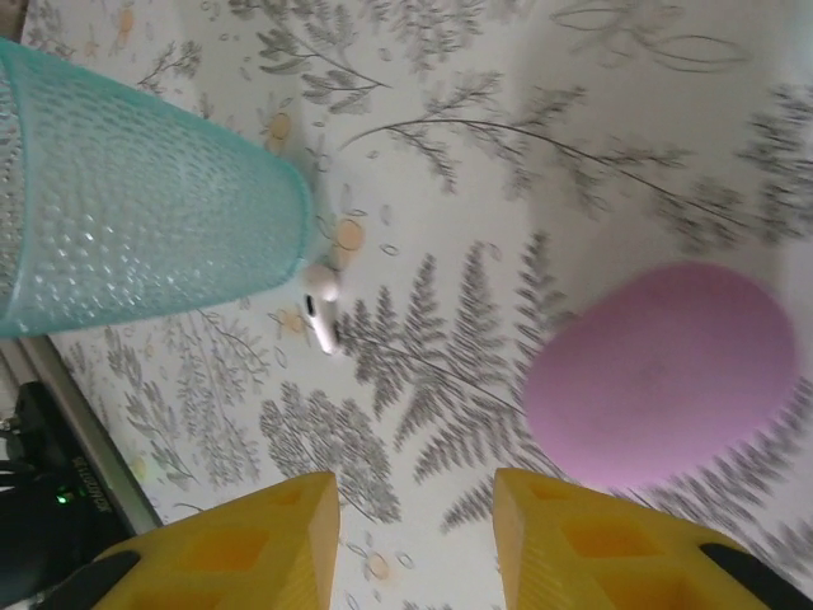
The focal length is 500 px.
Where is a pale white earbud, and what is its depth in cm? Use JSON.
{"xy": [320, 280], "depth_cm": 18.1}
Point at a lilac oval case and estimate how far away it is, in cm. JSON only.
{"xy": [678, 365], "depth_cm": 10.2}
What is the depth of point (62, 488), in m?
0.29
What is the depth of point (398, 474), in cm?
17.5
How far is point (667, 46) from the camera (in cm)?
12.3
